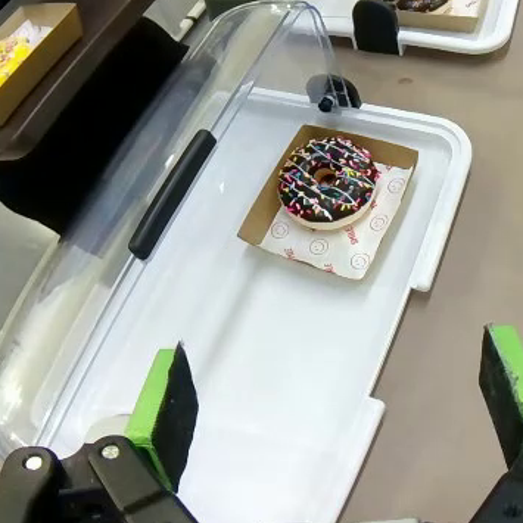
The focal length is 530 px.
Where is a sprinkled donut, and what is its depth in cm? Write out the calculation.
Location: (329, 177)
Opposite edges: (279, 183), (374, 183)
Size in the image = 374 - 279 = 95 px
Real size ≈ 9.1 cm
Depth = focal length · real size / size in the image = 530 · 9.1 / 95 = 50.8 cm
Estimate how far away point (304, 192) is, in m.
0.494
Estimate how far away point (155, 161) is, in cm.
37.0
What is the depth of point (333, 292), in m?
0.469
